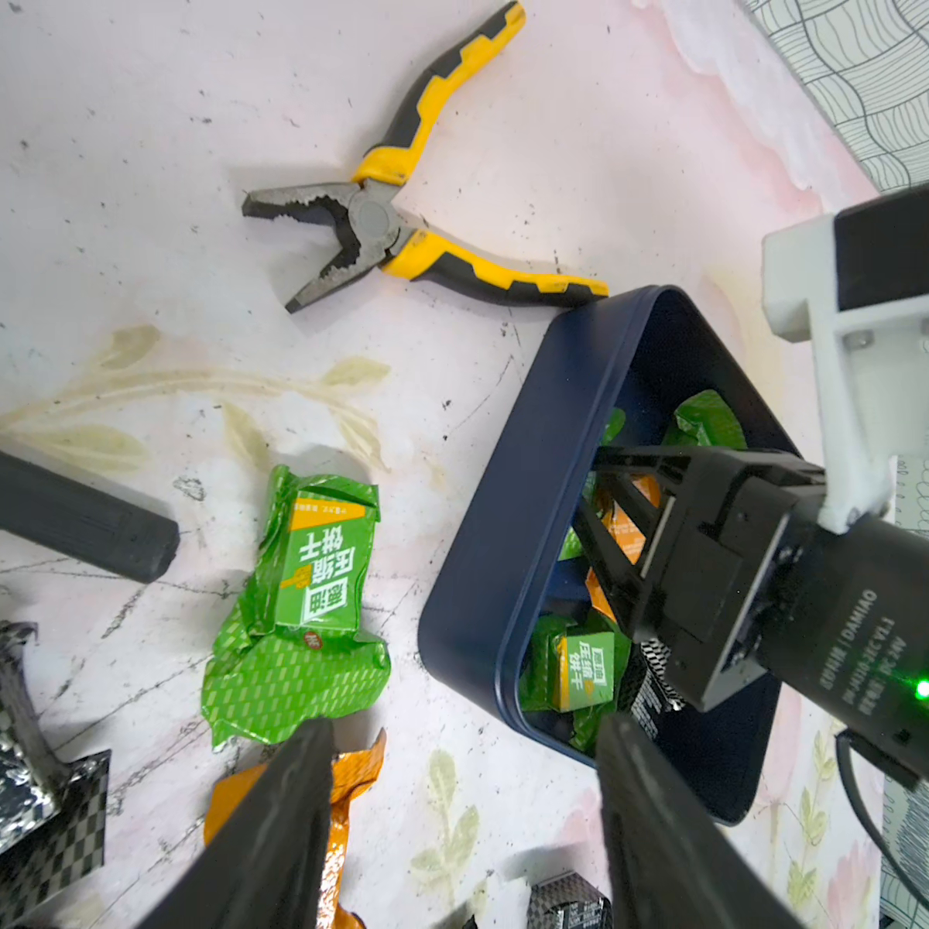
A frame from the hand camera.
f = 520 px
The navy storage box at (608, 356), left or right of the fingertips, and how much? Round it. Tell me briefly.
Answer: Roughly 0.06 m right.
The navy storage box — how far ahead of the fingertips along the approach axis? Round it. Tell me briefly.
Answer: Roughly 0.14 m.
